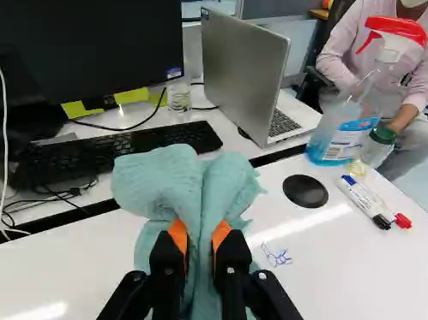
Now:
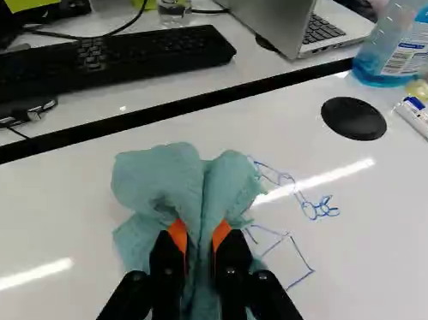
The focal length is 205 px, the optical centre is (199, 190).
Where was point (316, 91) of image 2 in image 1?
[279, 169]
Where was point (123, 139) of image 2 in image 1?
hidden
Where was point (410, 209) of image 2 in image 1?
[342, 258]
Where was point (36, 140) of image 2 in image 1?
[84, 209]
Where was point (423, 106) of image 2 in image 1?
[354, 182]
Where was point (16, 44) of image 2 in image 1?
[65, 132]
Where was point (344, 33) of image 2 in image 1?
[299, 126]
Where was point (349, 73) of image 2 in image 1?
[304, 155]
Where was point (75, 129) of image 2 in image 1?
[110, 200]
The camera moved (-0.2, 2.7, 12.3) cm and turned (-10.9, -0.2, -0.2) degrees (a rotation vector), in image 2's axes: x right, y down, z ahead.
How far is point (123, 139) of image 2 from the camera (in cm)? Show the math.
In image 1: hidden, so can't triangulate
Estimated depth ≈ 28.0 cm
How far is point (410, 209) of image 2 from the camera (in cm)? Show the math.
In image 1: (342, 258)
Lens distortion: too large to triangulate
Estimated depth ≈ 22.8 cm
